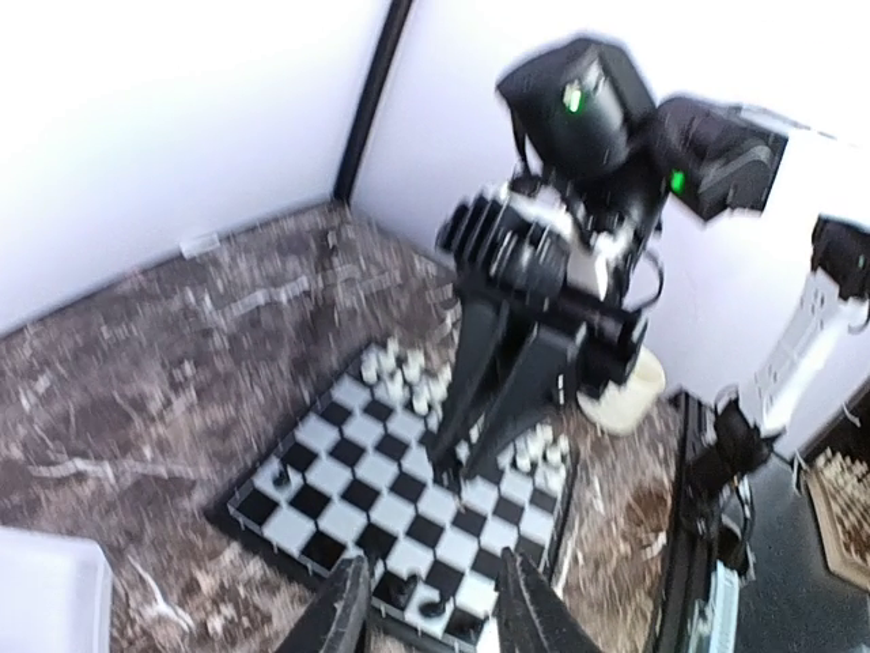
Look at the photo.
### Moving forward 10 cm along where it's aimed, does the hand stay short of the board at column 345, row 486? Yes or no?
yes

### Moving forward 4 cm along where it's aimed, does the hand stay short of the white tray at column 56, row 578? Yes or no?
yes

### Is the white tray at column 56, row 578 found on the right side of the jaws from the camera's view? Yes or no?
no

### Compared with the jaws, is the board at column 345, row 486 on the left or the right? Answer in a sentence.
From the hand's current position, the board at column 345, row 486 is to the left.

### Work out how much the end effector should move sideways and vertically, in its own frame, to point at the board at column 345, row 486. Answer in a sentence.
The gripper should go 7.0 cm to the left and 19.0 cm down.

